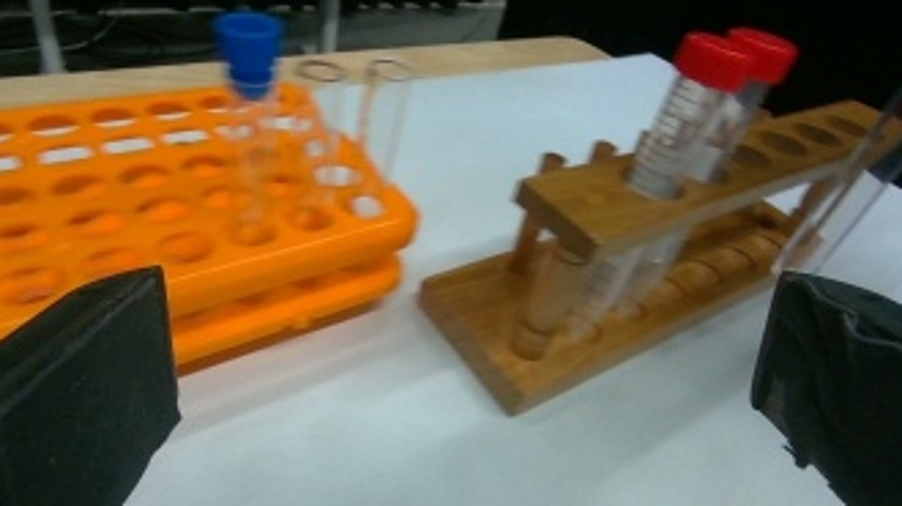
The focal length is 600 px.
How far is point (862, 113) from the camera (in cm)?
29.3
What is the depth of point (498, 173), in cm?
35.7
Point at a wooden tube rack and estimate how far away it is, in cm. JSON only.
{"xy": [597, 220], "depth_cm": 17.8}
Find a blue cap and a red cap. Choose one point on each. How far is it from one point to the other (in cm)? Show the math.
Blue cap: pixel (247, 31), depth ~ 16.1 cm
Red cap: pixel (712, 58), depth ~ 17.3 cm
Gap across the image ~ 13.3 cm
Depth gap = 17.3 - 16.1 = 1.2 cm
Total distance = sqrt(gap across the image**2 + depth gap**2) = sqrt(13.3**2 + 1.2**2) = 13.4 cm
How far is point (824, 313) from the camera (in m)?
0.07
